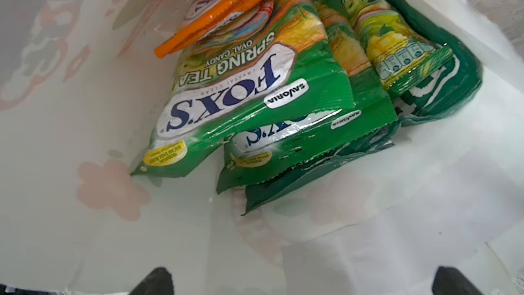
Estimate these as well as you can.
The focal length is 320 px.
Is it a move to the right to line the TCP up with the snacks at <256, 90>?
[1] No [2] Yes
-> [1] No
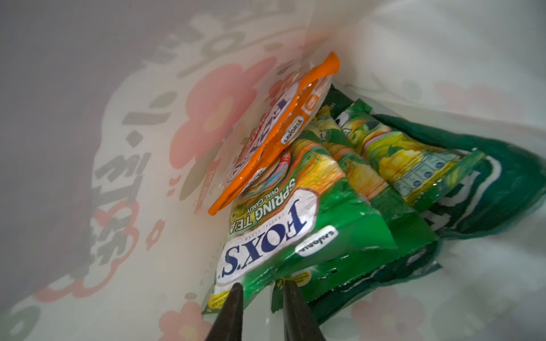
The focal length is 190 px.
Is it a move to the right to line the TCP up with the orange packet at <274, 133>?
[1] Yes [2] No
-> [1] Yes
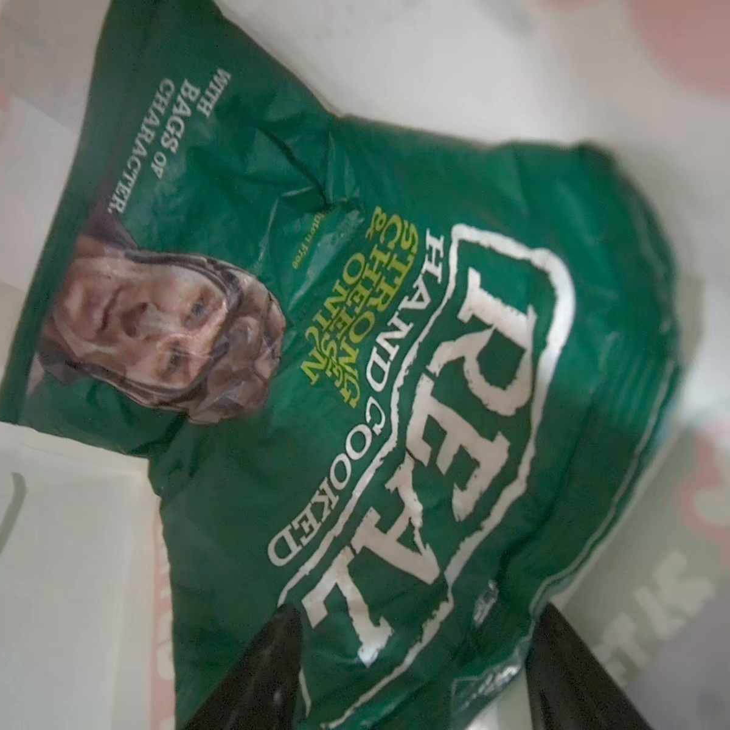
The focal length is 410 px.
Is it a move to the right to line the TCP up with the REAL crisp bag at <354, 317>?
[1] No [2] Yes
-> [1] No
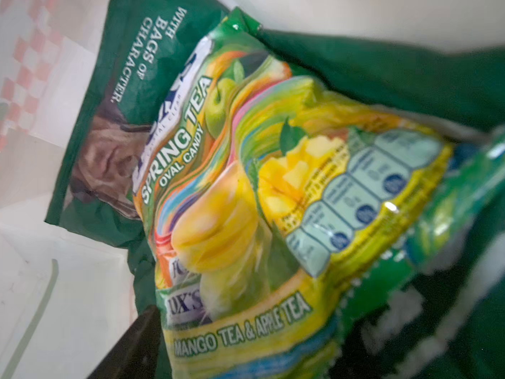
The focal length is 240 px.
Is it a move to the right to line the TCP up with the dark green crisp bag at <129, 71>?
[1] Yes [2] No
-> [2] No
